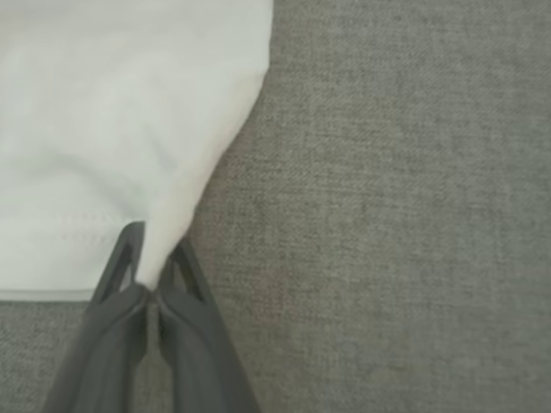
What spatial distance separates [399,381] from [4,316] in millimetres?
87

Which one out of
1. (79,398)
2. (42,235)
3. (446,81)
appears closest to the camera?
(79,398)

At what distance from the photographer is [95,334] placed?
6.5cm

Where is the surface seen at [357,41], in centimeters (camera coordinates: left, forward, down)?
(-2.1, 12.1, -4.3)

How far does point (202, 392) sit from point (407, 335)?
0.185ft

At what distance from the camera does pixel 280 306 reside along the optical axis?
10.1 cm

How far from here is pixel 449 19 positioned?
0.128m

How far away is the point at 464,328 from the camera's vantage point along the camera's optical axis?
10.7 cm

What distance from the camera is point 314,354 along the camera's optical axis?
10.0 centimetres

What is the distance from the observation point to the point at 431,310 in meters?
0.106

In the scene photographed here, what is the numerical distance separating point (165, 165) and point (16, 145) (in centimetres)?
3.6

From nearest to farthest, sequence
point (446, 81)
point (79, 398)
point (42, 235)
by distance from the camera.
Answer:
1. point (79, 398)
2. point (42, 235)
3. point (446, 81)

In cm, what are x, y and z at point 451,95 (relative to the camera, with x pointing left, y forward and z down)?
(-4.2, 12.1, -2.8)

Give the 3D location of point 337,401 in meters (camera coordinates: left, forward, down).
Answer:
(-0.012, 0.099, 0.041)

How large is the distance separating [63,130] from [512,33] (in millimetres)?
118

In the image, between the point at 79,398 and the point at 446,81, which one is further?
the point at 446,81

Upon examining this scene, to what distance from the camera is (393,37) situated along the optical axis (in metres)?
0.123

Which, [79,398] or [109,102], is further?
[109,102]

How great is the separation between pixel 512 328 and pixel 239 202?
6.3 cm

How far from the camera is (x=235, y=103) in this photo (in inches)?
3.97

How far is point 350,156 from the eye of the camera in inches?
4.40

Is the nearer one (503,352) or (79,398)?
(79,398)

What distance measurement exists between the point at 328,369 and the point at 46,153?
7.8cm
